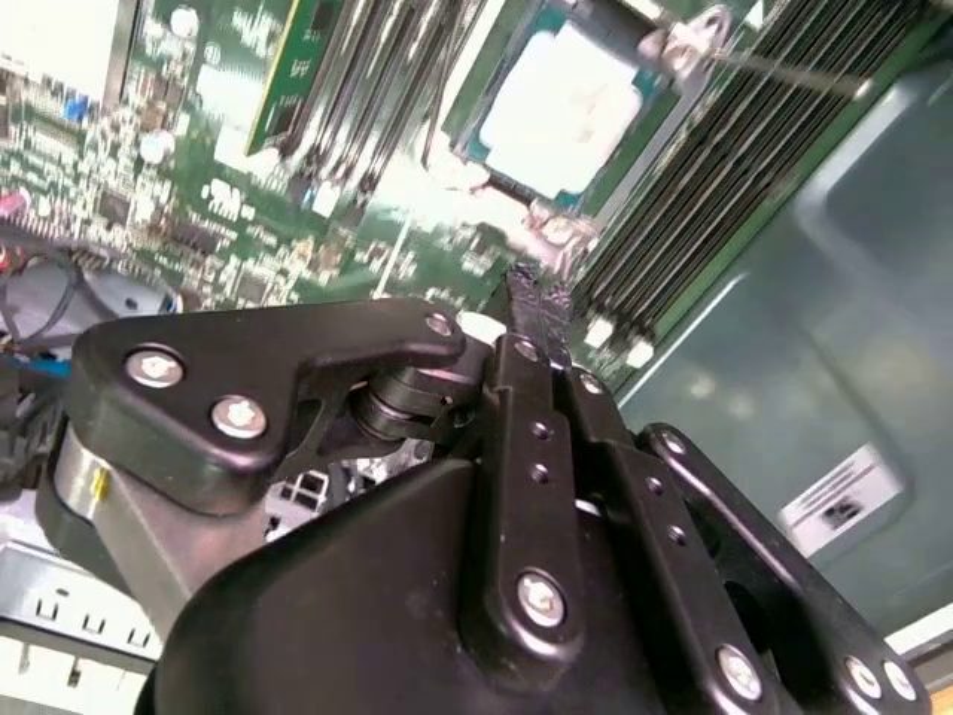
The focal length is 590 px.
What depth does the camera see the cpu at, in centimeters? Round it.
19 centimetres.
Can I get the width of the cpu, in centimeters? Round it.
4 centimetres.
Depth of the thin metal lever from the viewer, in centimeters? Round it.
19 centimetres.
